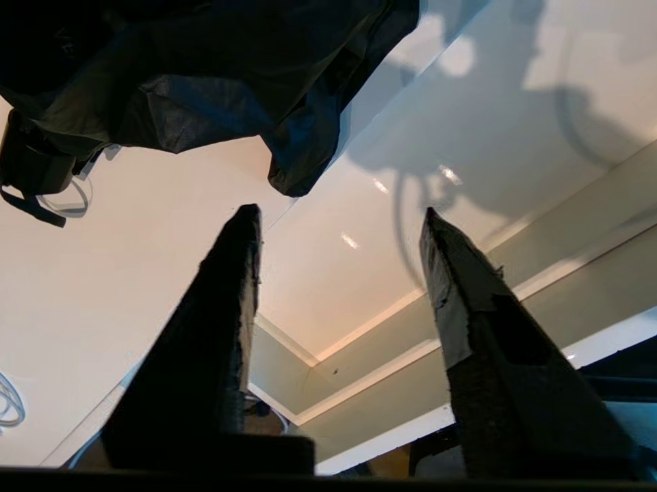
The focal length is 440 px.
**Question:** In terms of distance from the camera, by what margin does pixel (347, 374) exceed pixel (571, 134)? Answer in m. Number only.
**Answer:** 0.113

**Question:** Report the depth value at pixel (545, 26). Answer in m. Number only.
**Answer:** 0.282

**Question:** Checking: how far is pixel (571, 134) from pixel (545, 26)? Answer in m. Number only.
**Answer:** 0.074

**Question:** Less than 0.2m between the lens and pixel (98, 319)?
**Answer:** No.

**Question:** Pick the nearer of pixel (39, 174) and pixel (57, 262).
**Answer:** pixel (39, 174)

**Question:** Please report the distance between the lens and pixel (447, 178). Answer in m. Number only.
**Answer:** 0.344

